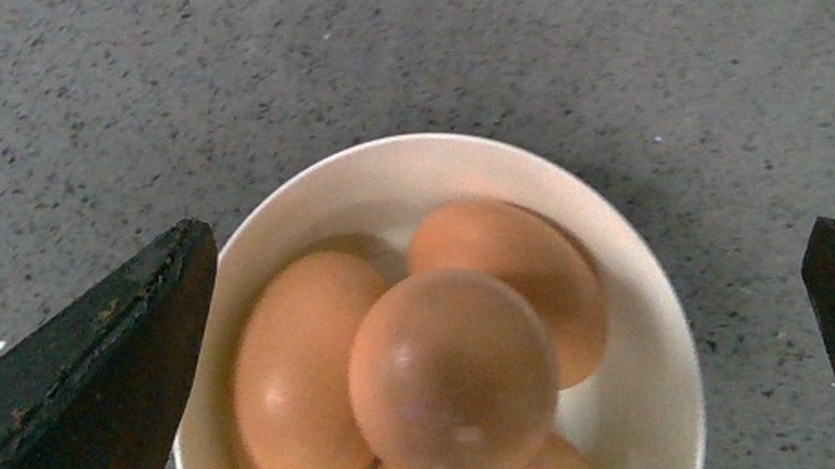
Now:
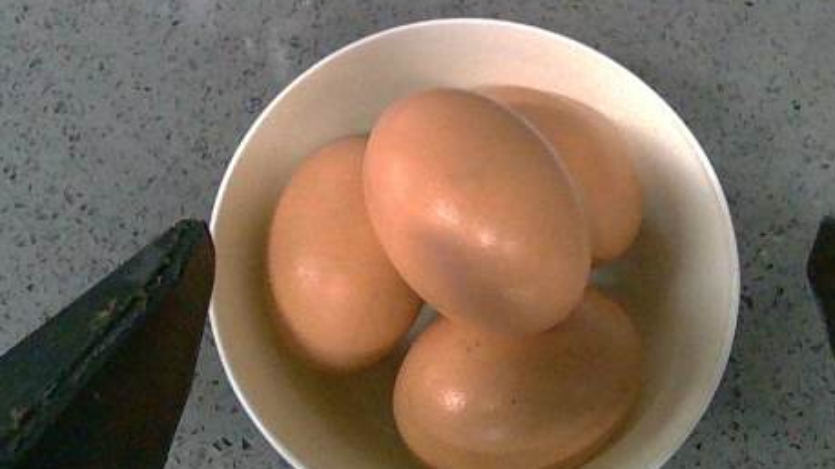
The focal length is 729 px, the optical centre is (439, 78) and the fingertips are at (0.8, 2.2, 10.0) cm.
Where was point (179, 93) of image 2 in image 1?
[187, 91]
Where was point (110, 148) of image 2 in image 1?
[113, 140]
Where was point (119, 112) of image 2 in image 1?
[124, 103]
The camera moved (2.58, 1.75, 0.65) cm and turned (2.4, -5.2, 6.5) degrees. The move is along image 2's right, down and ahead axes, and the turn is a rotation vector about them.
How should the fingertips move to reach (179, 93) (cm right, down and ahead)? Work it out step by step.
Same point in image 1: (187, 91)
Lens distortion: small
Without the rotation = (187, 91) rotated by (-2.4, 5.2, -6.5) degrees = (263, 145)
Shift in x = 263 - 179 = 84 px
Pixels from centre = 263 - 439 = -176 px
Depth = (focal length · move right - pixels from centre · move ahead) / shift = (729 · 2.58 - (-176) · 0.65) / 84 = (1880.82 - (-114.4)) / 84 = 1995.22 / 84 = 23.8 cm
Right of the camera = (x - centre x) · depth / focal length = (179 - 439) · 23.8 / 729 = -8.5 cm
Down from the camera = (y - centre y) · depth / focal length = (93 - 78) · 23.8 / 729 = 0.5 cm
Offset = (right, down, depth) - fingertips = (-8.5, 0.5, 23.8) - (0.8, 2.2, 10.0) = (-9.3, -1.7, 13.8) cm
Would the fingertips close on that exact spot? no
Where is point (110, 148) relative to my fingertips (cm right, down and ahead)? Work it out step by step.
Same point in image 1: (113, 140)
Lens distortion: small
Without the rotation = (113, 140) rotated by (-2.4, 5.2, -6.5) degrees = (198, 200)
Shift in x = 198 - 110 = 88 px
Pixels from centre = 198 - 439 = -241 px
Depth = (focal length · move right - pixels from centre · move ahead) / shift = (729 · 2.58 - (-241) · 0.65) / 88 = (1880.82 - (-156.65)) / 88 = 2037.47 / 88 = 23.2 cm
Right of the camera = (x - centre x) · depth / focal length = (110 - 439) · 23.2 / 729 = -10.5 cm
Down from the camera = (y - centre y) · depth / focal length = (148 - 78) · 23.2 / 729 = 2.2 cm
Offset = (right, down, depth) - fingertips = (-10.5, 2.2, 23.2) - (0.8, 2.2, 10.0) = (-11.3, 0.0, 13.2) cm
Would the fingertips close on that exact spot? no
